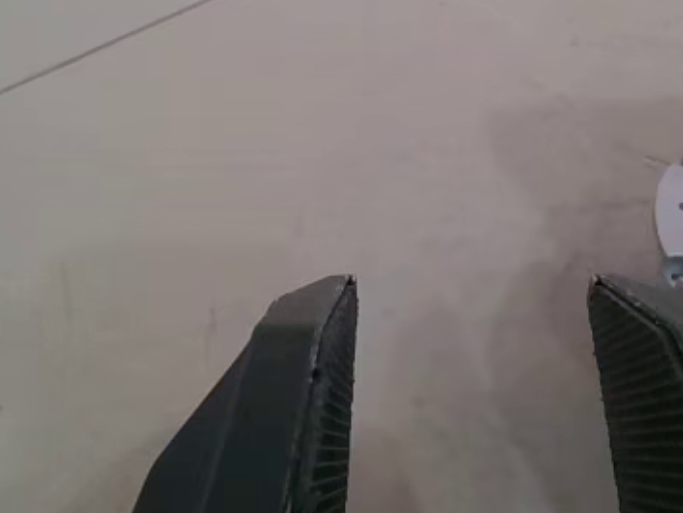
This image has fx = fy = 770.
whether the spot at (626, 334) is farther from the viewer than the spot at (6, 477)
Return a boolean.
false

Distance from the spot at (508, 60) to the spot at (599, 315)? Answer in metres. Digits only.
0.130

Estimate the depth separation of the spot at (413, 105) relative to the spot at (587, 193). Answer in metres. Digits only.
0.030

Looking at this photo, what's the depth of the spot at (56, 396)? Answer in metres. Digits only.
0.150

What is the depth value of the spot at (599, 315)? Answer in metres. Digits only.
0.120

How far away does the spot at (508, 60) sit from the point where this was shot? Answer in metres. Digits only.
0.229

